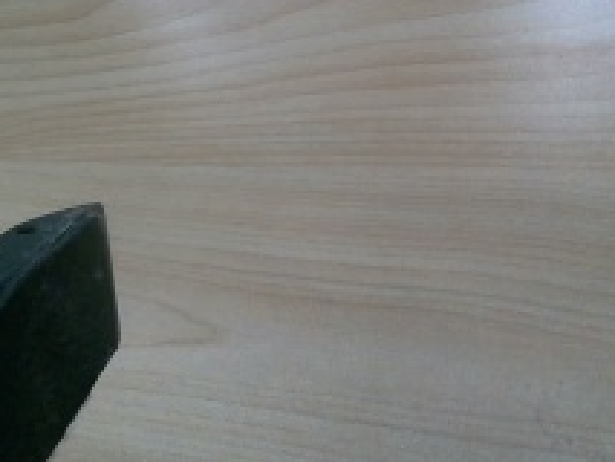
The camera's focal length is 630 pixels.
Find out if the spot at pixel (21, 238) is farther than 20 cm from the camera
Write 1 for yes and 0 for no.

0

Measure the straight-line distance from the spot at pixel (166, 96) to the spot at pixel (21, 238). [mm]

Looks like 125 mm.

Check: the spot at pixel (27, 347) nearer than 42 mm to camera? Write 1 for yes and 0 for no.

0

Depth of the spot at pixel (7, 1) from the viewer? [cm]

Its depth is about 26.9 cm.

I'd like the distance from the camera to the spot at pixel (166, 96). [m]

I'd say 0.201 m.

